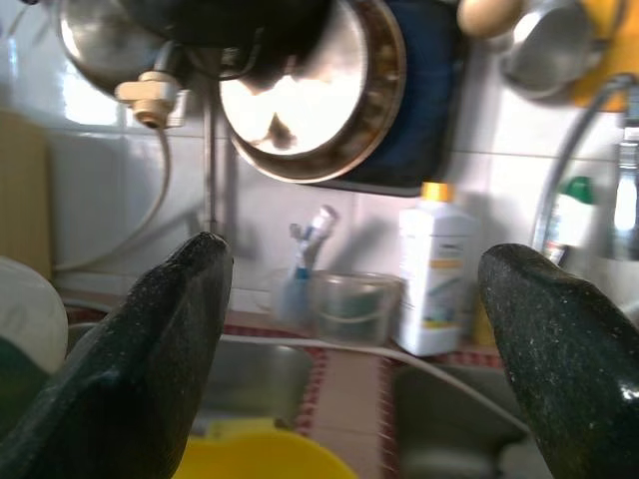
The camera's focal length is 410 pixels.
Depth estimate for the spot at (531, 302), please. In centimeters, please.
7.7 cm
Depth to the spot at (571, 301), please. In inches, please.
2.7 in
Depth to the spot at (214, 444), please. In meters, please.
0.183 m
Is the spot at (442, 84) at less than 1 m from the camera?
yes
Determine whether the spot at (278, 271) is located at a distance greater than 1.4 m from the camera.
no
